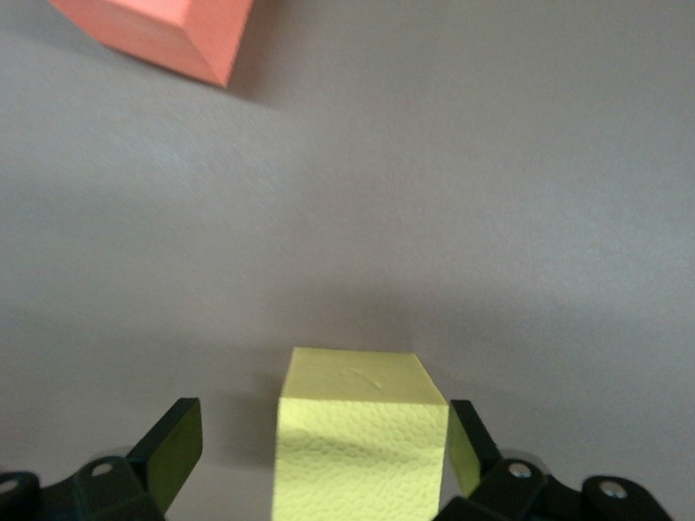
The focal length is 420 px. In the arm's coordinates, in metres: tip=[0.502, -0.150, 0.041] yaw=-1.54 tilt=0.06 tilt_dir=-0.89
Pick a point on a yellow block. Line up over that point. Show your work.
Yellow block: pixel (363, 415)
Going straight down, the gripper lands at: (324, 424)
Gap right in the image: about 0.014 m
Gap up in the image: about 0.009 m
Image right, in the arm's axes = (cos(yaw), sin(yaw)) = (cos(-1.54), sin(-1.54)) = (0.031, -1.000)
Image up, in the arm's axes = (-sin(yaw), cos(yaw)) = (1.000, 0.031)
Move = gap right * image right + gap up * image up = 0.014 * (0.031, -1.000) + 0.009 * (1.000, 0.031) = (0.009, -0.014) m
Goal = tip + move = (0.502, -0.150) + (0.009, -0.014) = (0.511, -0.164) m
Distance to move = sqrt(0.009^2 + (-0.014)^2) = 0.017 m
Lined up before the move (within 0.02 m)? 0.017 < 0.02, so yes
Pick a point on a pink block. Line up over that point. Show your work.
Pink block: pixel (189, 37)
Going straight down, the gripper lands at: (324, 424)
Gap right in the image: about -0.044 m
Gap up in the image: about 0.144 m
Image right, in the arm's axes = (cos(yaw), sin(yaw)) = (cos(-1.54), sin(-1.54)) = (0.031, -1.000)
Image up, in the arm's axes = (-sin(yaw), cos(yaw)) = (1.000, 0.031)
Move = gap right * image right + gap up * image up = -0.044 * (0.031, -1.000) + 0.144 * (1.000, 0.031) = (0.143, 0.048) m
Goal = tip + move = (0.502, -0.150) + (0.143, 0.048) = (0.645, -0.102) m
Distance to move = sqrt(0.143^2 + 0.048^2) = 0.151 m
Lined up before the move (within 0.02 m)? 0.151 >= 0.02, so no
